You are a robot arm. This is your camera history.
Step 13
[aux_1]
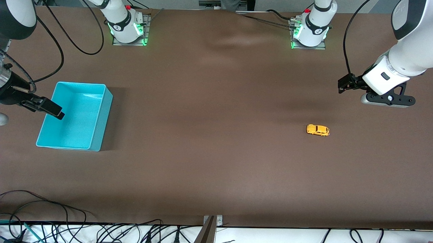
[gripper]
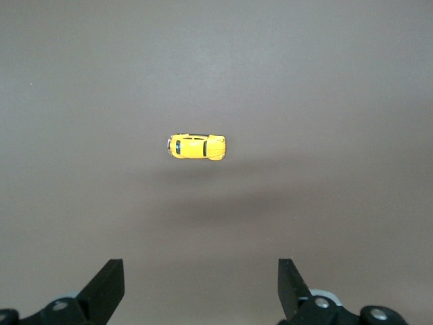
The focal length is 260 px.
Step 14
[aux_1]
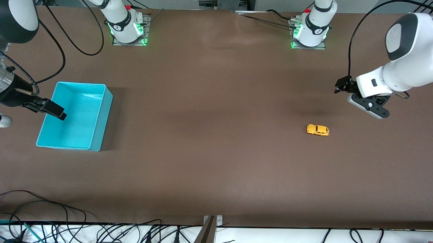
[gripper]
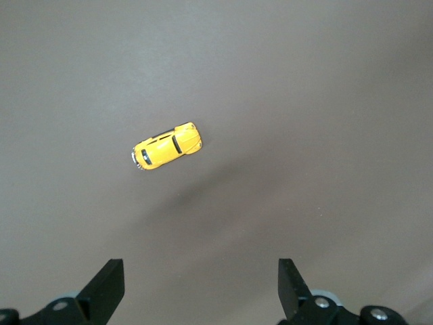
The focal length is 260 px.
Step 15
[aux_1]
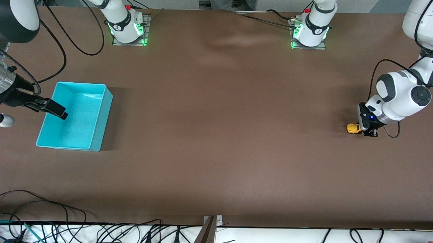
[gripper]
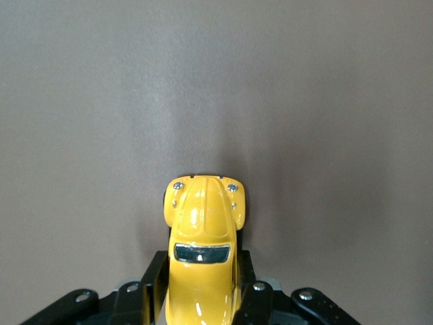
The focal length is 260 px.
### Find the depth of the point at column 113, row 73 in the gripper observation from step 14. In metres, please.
0.388m

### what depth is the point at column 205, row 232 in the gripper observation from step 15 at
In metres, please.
0.135m

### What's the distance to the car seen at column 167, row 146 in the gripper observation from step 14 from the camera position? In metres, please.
0.391m

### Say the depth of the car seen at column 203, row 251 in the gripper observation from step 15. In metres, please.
0.133m

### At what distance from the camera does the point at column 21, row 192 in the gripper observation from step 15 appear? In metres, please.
0.165m

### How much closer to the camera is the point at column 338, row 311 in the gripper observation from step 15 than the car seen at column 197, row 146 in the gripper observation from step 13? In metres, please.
0.379m

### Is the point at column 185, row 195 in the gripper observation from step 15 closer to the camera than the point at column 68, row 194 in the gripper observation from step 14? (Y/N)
Y

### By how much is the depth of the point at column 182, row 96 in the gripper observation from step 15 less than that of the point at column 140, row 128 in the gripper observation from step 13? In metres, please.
0.347m

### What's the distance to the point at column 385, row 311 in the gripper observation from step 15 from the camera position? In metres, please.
0.168m

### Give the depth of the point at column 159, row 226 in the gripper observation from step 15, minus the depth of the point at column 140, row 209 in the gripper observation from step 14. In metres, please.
-0.278m

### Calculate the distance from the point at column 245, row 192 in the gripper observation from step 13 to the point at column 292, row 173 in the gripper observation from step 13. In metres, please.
0.100m

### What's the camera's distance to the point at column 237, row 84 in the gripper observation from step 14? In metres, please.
0.417m

